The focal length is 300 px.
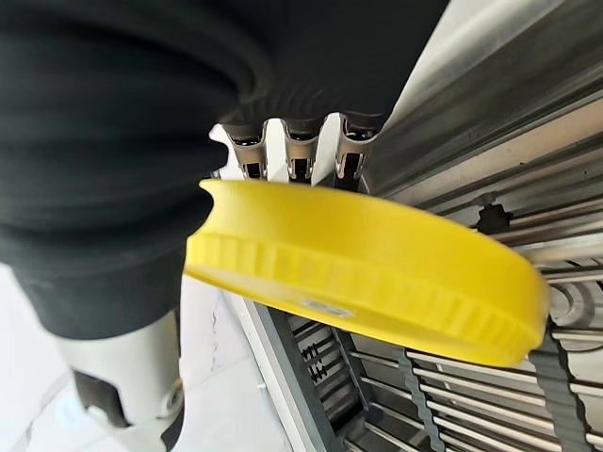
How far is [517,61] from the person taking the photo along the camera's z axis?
15.5 cm

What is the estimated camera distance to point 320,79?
0.08 metres

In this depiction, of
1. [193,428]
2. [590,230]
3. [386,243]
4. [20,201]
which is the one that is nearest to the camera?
[20,201]

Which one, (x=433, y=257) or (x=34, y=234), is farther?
(x=433, y=257)

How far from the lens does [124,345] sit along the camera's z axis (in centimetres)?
6.5

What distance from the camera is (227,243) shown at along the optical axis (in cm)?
12.8

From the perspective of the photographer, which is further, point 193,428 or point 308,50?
point 193,428

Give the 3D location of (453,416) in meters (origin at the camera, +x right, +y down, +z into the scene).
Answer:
(0.165, 0.174, 0.293)

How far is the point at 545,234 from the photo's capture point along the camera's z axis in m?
0.17

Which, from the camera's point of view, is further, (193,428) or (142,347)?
(193,428)

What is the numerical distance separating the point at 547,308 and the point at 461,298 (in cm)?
7.0

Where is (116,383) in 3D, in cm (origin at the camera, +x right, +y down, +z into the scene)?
(-3.9, 3.3, 6.9)

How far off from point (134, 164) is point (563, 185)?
215mm

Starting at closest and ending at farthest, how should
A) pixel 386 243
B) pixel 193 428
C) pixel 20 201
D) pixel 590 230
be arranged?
1. pixel 20 201
2. pixel 386 243
3. pixel 590 230
4. pixel 193 428

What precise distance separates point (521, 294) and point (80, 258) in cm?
16.1

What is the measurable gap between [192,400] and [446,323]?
1.298ft

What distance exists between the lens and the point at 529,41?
0.15 meters

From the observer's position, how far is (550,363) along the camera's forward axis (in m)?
0.19

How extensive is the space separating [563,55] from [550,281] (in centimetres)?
11.9

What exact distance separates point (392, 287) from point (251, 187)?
71 mm

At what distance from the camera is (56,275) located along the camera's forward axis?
0.175ft

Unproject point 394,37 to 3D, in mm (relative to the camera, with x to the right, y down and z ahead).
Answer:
(23, -44, 64)

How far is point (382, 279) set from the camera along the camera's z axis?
0.11m
